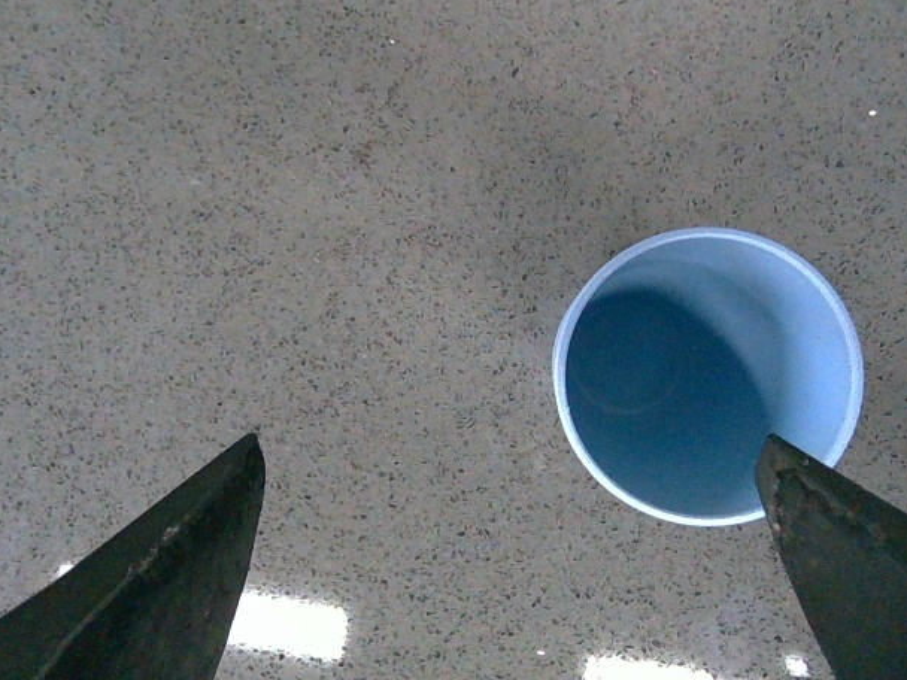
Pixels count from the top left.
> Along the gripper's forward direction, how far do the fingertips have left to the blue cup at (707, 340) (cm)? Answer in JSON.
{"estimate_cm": 13.1}
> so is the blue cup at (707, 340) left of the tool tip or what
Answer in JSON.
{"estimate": false}
